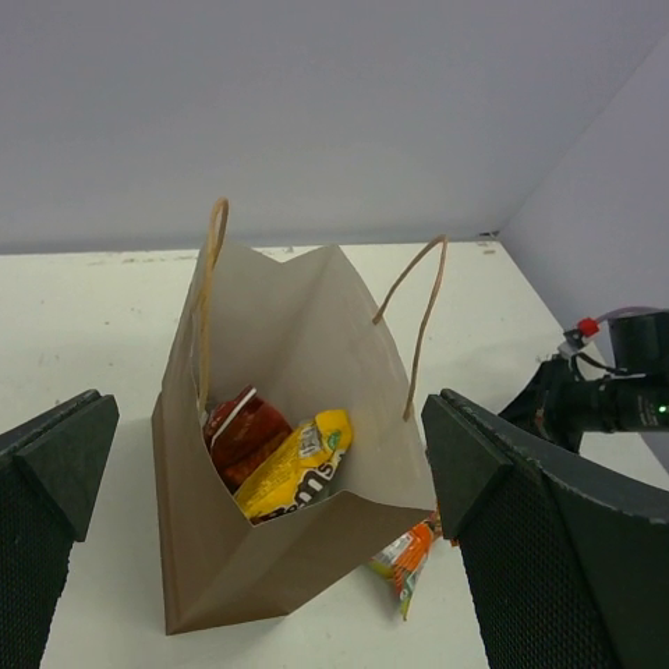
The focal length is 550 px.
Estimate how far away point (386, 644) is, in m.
0.511
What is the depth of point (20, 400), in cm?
53.4
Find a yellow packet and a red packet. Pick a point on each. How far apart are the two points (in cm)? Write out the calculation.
Yellow packet: pixel (296, 474), depth ≈ 38.4 cm
Red packet: pixel (245, 432), depth ≈ 39.5 cm
Difference in the image plane ≈ 4.6 cm
Depth difference = 39.5 - 38.4 = 1.1 cm
Distance = √(difference in the image plane² + depth difference²) = √(4.6² + 1.1²) = 4.7 cm
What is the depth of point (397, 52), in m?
0.626
